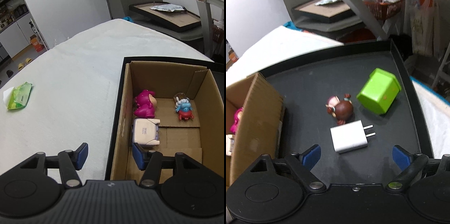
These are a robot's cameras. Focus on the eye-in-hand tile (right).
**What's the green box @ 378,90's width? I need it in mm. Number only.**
46

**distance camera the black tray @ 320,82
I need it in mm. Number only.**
249

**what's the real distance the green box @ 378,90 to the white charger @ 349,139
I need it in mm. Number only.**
74

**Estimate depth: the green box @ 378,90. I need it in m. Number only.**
0.171

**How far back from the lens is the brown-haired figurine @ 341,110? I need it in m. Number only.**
0.187

